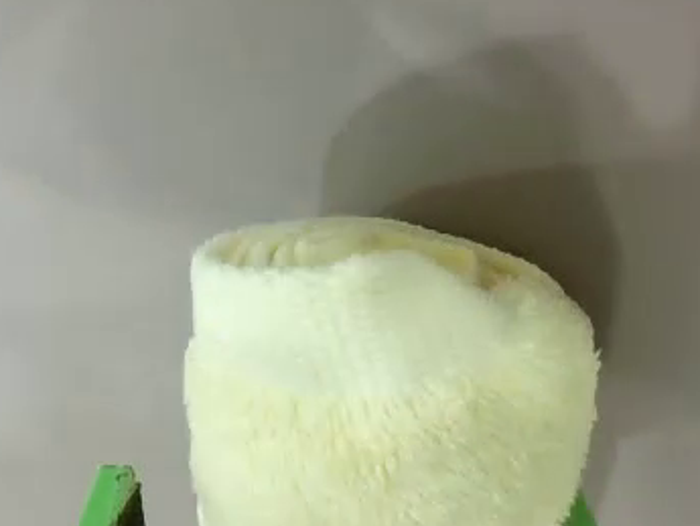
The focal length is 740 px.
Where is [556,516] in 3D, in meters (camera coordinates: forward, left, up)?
(0.116, -0.035, -0.043)

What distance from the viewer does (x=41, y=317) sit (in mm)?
217

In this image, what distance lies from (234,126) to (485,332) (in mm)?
87

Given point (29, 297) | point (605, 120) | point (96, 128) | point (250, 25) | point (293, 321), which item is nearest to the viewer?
point (293, 321)

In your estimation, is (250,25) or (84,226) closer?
(250,25)

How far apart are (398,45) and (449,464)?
86mm

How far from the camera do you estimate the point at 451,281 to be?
108mm

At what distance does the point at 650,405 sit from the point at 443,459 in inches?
2.80

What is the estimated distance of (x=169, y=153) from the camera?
178 millimetres

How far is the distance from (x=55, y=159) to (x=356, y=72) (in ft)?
0.304

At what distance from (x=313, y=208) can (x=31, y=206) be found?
0.092m

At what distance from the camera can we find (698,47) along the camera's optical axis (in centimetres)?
12.5

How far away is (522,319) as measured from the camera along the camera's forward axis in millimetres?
112

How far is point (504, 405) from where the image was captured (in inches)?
4.22

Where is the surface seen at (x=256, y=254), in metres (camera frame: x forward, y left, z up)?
(0.114, 0.014, 0.001)

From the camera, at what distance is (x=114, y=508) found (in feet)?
0.380

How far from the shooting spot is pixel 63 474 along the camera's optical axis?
9.51 inches

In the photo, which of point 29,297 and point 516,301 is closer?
point 516,301

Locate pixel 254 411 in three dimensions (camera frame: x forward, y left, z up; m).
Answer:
(0.108, 0.014, -0.022)

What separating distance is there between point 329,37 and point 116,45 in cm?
5.8

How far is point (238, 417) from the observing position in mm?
110

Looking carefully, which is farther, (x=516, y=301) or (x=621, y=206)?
(x=621, y=206)

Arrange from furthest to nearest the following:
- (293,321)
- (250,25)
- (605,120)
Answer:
(250,25)
(605,120)
(293,321)
